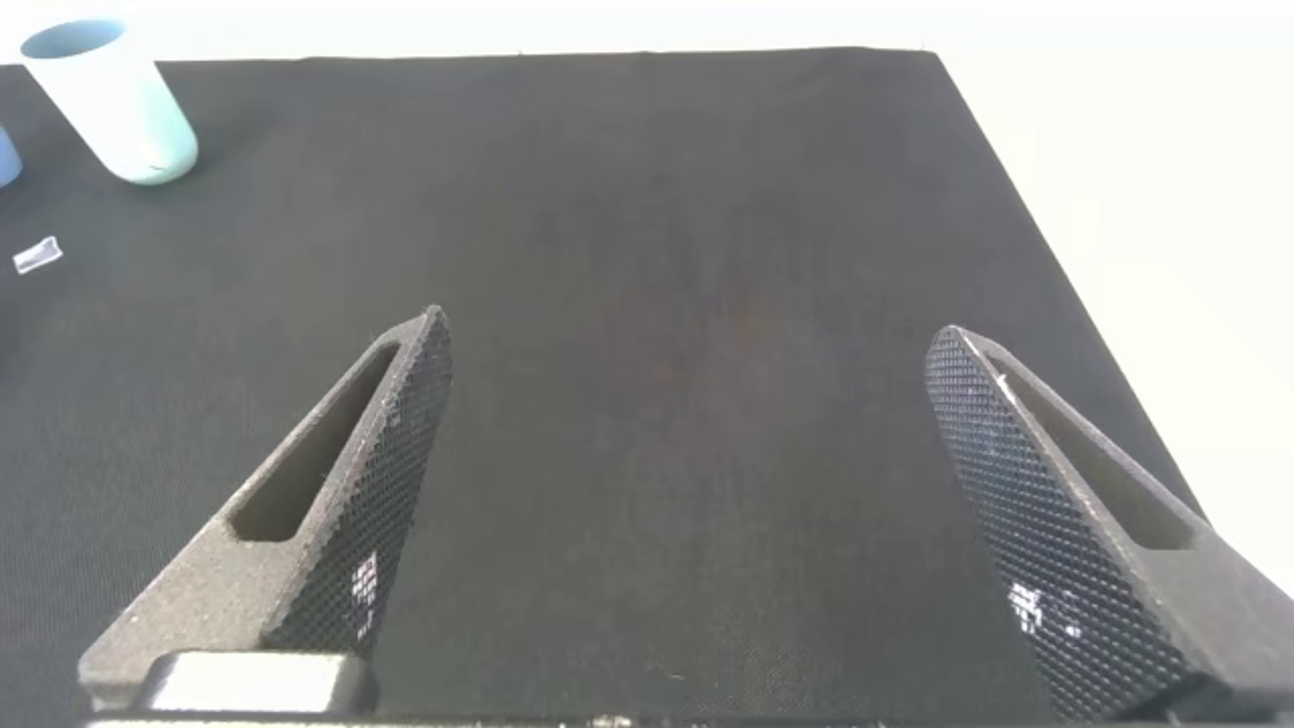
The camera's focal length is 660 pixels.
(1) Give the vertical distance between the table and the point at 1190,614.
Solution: 0.221 m
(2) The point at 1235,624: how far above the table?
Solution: 0.221 m
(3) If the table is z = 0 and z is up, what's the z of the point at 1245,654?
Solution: 0.223 m
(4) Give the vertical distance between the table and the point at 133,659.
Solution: 0.225 m
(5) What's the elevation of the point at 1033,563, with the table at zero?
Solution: 0.201 m
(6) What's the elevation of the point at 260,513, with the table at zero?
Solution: 0.217 m
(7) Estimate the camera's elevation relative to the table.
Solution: 0.297 m
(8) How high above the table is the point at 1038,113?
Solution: 0.000 m
